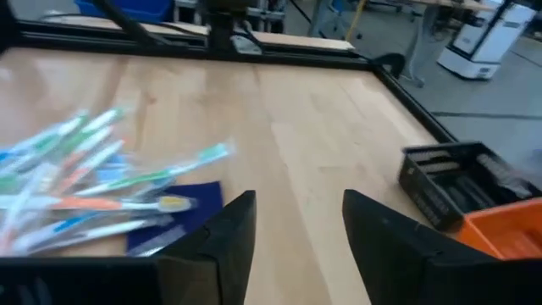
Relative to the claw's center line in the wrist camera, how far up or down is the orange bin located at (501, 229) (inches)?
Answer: Down 5.7 inches
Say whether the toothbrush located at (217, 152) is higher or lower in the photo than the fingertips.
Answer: Higher
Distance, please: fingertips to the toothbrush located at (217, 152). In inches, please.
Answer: ~8.3 inches
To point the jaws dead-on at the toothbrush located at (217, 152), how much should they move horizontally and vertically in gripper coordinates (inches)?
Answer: Left 2.8 inches, down 2.0 inches
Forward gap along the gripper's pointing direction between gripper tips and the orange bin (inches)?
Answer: ~7.1 inches
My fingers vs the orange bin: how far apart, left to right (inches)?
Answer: Right 10.5 inches
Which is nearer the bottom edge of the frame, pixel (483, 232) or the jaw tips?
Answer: Pixel (483, 232)
